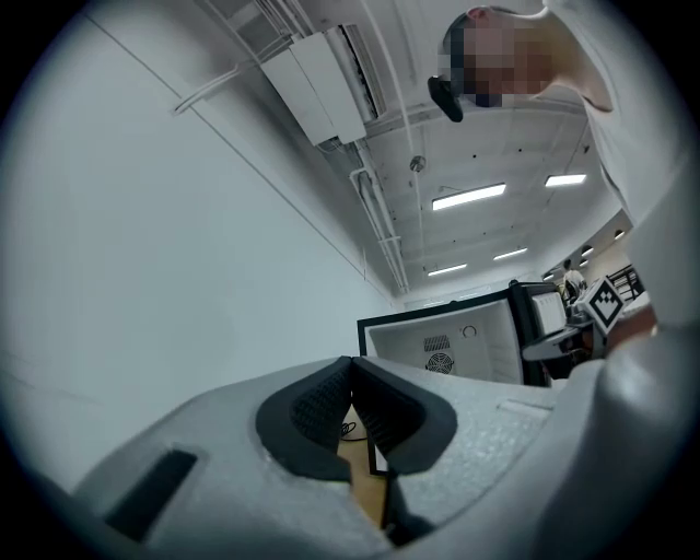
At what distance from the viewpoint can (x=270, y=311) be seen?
2.517 feet

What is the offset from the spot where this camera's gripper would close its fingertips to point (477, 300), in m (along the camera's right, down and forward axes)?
(0.305, 0.002, 0.233)

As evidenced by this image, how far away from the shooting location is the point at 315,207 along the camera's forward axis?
1498 mm

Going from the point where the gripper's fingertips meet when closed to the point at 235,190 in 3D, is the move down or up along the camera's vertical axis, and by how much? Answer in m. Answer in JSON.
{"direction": "up", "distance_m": 0.488}

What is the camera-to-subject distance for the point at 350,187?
247.2 centimetres

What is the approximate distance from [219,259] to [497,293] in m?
0.920

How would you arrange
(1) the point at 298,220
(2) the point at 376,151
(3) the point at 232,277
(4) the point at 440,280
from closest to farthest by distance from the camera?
(3) the point at 232,277, (1) the point at 298,220, (2) the point at 376,151, (4) the point at 440,280

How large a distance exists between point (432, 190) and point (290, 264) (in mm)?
3273

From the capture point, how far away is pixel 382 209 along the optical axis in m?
2.052

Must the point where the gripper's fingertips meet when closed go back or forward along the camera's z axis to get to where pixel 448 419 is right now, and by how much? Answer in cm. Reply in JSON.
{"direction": "back", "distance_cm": 6.7}

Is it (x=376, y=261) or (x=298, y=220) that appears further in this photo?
(x=376, y=261)

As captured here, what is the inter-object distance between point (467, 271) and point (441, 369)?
18.557ft

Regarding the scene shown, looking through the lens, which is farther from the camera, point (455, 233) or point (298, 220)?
point (455, 233)

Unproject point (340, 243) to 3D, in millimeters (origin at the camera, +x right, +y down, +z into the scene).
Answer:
(-101, -403, 1909)

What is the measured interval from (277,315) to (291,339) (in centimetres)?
16.3

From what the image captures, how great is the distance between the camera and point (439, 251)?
192.60 inches

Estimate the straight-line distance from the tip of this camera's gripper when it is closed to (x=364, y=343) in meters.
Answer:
0.354

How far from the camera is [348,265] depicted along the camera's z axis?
6.526 feet

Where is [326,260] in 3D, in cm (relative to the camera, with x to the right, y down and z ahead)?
(-20.8, -15.3, 148.7)

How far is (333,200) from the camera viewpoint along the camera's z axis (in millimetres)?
2006

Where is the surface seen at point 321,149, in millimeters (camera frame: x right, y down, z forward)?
(-309, -1405, 1526)

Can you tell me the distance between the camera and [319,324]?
1143mm

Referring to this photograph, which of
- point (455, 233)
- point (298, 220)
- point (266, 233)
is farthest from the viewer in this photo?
point (455, 233)

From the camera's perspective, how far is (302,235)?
1.196 m

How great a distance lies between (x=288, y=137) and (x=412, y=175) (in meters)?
2.252

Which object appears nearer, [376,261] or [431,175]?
[431,175]

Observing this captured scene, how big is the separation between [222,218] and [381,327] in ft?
2.532
